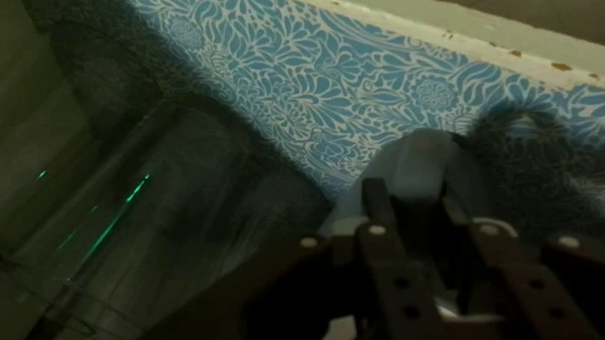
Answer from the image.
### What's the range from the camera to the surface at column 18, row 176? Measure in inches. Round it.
About 11 inches.

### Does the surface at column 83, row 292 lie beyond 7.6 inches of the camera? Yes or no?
Yes

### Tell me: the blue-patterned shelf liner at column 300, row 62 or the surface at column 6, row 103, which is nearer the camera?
Closer: the blue-patterned shelf liner at column 300, row 62

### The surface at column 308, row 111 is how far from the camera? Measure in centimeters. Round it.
27 centimeters from the camera.

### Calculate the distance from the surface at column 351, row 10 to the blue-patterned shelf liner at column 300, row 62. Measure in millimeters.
Around 44 millimeters, point to point.

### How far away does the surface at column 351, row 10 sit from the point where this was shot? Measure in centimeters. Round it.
The depth is 21 centimeters.

